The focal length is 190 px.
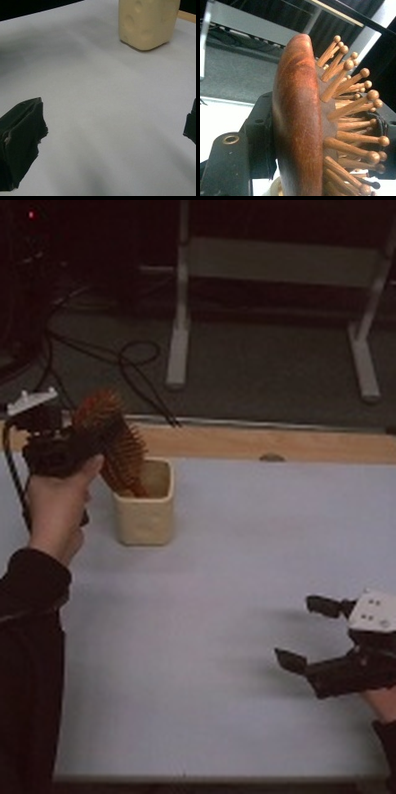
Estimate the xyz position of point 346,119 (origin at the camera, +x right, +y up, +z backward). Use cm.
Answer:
(2.2, -1.0, -9.0)

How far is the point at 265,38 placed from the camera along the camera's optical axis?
159.3 centimetres

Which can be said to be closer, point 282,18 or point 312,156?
point 312,156

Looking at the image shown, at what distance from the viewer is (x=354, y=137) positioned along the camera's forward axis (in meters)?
0.08

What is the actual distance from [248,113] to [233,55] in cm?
142.7

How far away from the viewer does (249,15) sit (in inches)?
56.80

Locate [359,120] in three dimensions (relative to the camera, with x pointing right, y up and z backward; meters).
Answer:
(0.029, -0.011, -0.091)

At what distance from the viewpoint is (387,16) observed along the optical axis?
2064 mm

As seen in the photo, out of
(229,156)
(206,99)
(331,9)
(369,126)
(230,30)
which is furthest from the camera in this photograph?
(230,30)

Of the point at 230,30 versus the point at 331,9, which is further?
the point at 230,30

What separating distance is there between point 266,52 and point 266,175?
1971mm

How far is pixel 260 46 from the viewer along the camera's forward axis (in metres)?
2.00

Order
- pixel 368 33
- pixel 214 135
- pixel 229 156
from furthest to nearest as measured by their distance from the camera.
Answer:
pixel 368 33, pixel 214 135, pixel 229 156

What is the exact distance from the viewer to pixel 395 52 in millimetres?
1258

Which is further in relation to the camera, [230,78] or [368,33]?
[368,33]

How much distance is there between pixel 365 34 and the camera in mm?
2329

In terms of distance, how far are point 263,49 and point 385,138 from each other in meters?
2.00

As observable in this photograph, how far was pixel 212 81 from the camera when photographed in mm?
1326

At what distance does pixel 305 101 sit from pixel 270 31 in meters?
1.60

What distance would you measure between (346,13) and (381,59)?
0.45 meters

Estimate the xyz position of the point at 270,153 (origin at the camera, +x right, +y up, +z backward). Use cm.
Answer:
(-1.2, -2.3, -8.2)

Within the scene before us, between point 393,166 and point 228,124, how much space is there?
28.8 cm

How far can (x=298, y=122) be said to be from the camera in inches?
2.62
